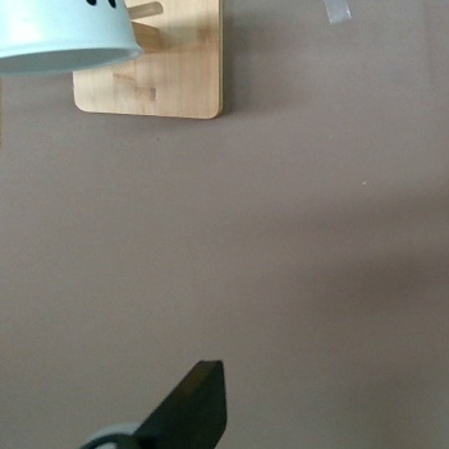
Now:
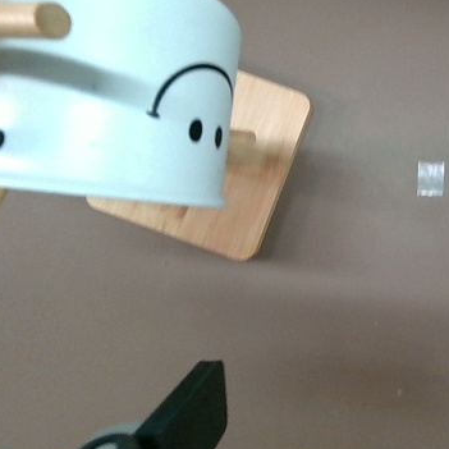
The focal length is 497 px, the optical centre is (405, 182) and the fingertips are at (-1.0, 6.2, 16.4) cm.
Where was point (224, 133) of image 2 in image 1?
out of view
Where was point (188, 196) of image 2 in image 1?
[104, 42]
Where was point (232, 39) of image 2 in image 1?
out of view
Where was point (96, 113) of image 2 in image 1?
out of view
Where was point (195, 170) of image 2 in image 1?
[102, 24]
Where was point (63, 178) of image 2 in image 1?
[16, 45]
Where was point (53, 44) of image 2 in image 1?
out of view
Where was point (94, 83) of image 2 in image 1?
out of view
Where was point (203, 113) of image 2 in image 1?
out of view
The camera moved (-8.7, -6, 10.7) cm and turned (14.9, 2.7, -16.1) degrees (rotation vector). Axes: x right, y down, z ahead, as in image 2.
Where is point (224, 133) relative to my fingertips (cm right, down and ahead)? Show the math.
Match in image 1: out of view, so can't triangulate
Estimated depth ~ 21.2 cm
Right of the camera = (x - centre x) * depth / focal length = (224 - 405) * 21.2 / 497 = -7.7 cm
Down from the camera = (y - centre y) * depth / focal length = (133 - 182) * 21.2 / 497 = -2.1 cm
From the fingertips = (right, down, depth) - fingertips = (-7.7, -2.1, 21.2) - (-1.0, 6.2, 16.4) = (-6.7, -8.3, 4.8) cm
Is that point where the fingertips would close? no
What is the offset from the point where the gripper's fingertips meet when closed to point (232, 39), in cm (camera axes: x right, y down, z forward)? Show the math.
Match in image 1: out of view, so can't triangulate
Estimated depth ~ 21.1 cm
Right of the camera = (x - centre x) * depth / focal length = (232 - 405) * 21.1 / 497 = -7.3 cm
Down from the camera = (y - centre y) * depth / focal length = (39 - 182) * 21.1 / 497 = -6.1 cm
From the fingertips = (right, down, depth) - fingertips = (-7.3, -6.1, 21.1) - (-1.0, 6.2, 16.4) = (-6.3, -12.3, 4.7) cm
Is that point where the fingertips would close? no
